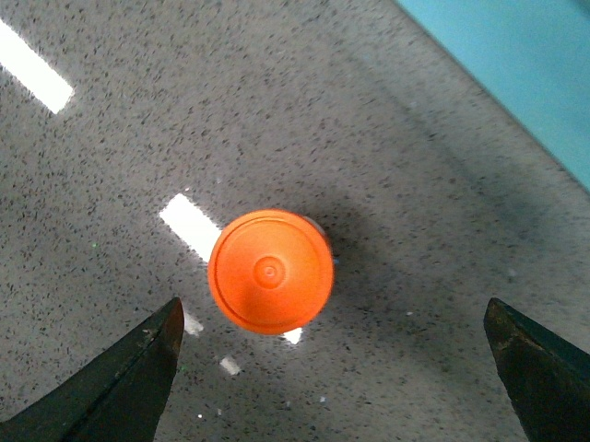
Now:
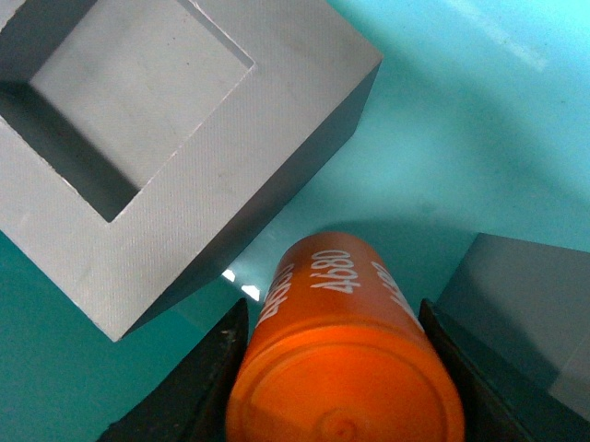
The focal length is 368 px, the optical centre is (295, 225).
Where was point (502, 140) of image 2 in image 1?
out of view
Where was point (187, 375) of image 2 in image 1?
on the gripper
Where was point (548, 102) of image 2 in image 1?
out of view
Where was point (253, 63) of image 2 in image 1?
out of view
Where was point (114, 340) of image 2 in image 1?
out of view
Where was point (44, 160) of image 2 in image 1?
out of view
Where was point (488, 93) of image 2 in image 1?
out of view
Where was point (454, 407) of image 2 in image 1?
on the gripper
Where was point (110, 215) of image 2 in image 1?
out of view
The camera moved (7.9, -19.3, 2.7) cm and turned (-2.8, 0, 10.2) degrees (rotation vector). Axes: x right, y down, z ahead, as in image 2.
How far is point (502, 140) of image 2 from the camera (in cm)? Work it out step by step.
Match in image 1: out of view, so can't triangulate
Depth by eye ≈ 15.5 cm
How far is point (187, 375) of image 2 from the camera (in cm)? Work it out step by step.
Match in image 1: it moves with the camera, so can't triangulate
Depth by eye ≈ 6.9 cm
